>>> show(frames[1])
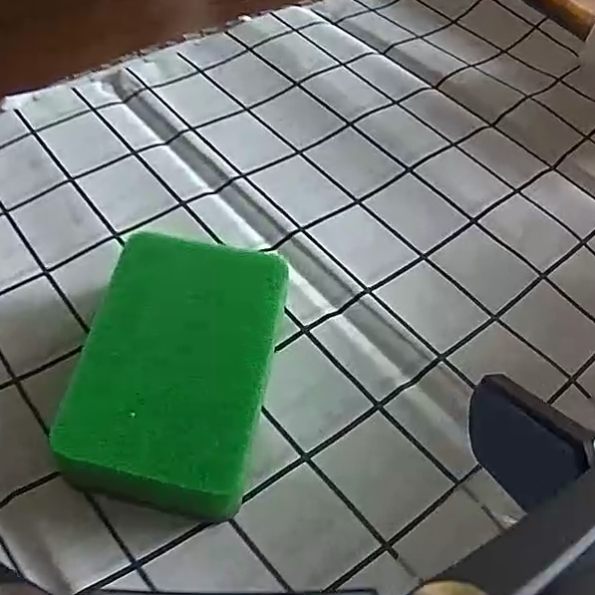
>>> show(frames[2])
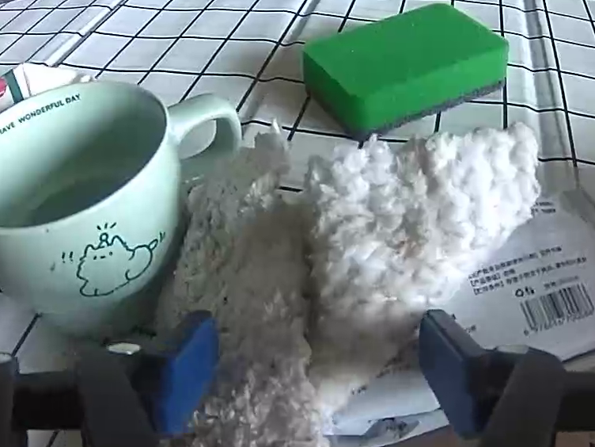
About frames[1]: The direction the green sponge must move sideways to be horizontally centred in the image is right.
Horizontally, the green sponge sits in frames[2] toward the right.
